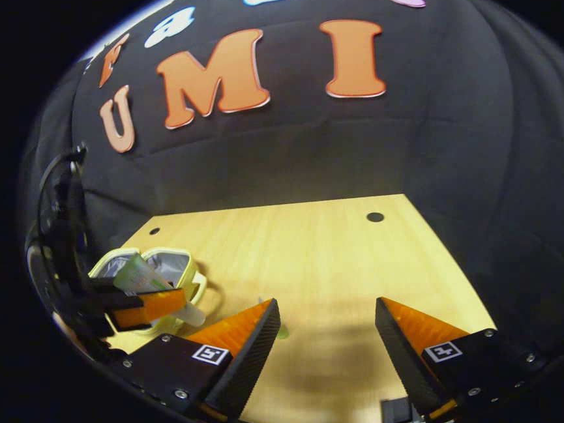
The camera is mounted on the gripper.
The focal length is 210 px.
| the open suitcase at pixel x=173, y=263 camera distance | 50.6cm. |
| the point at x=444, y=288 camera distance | 30.1cm. |
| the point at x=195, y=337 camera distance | 9.3cm. |
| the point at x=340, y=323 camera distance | 31.0cm. |
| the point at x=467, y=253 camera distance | 55.5cm. |
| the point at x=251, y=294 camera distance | 41.7cm. |
